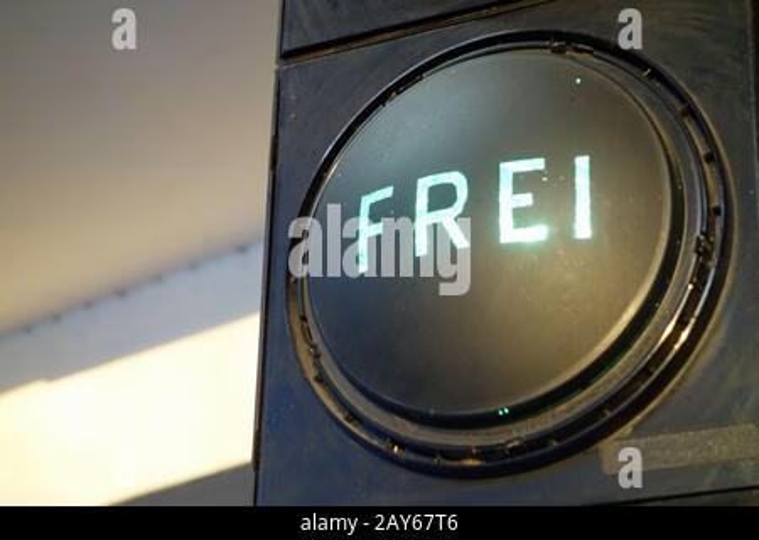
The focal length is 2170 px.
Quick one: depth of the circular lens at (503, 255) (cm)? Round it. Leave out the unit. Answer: 95
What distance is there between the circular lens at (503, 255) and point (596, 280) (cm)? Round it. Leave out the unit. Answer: 5
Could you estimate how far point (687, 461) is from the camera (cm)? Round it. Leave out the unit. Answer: 88
